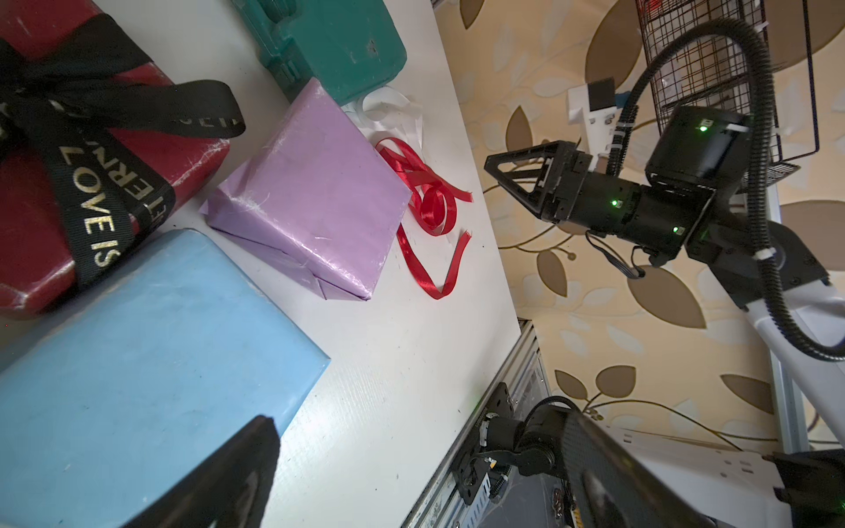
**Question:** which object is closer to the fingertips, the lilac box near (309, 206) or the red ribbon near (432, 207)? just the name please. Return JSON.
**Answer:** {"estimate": "lilac box"}

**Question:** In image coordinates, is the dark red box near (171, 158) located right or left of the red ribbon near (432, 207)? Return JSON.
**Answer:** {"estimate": "left"}

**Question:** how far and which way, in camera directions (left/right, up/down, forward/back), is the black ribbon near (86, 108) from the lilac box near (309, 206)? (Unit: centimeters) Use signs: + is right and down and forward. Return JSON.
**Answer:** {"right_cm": -7.6, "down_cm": -2.9, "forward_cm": -9.0}

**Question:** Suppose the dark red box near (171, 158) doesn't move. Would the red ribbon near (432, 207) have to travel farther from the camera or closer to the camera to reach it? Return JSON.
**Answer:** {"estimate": "closer"}

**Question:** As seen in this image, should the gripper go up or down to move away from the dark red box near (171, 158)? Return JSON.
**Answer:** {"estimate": "down"}

